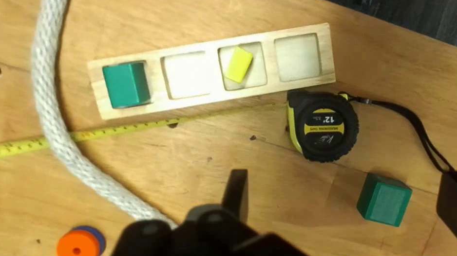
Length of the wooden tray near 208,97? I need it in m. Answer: It measures roughly 0.211 m.
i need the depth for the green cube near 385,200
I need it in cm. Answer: 33.0 cm from the camera.
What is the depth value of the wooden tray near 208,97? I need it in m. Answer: Roughly 0.318 m.
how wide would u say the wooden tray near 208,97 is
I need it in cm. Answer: Just about 5.3 cm.
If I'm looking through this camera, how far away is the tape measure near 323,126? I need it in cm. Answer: Its depth is about 30.4 cm.
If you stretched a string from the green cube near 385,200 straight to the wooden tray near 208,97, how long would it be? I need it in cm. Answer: My estimate is 18.7 cm.
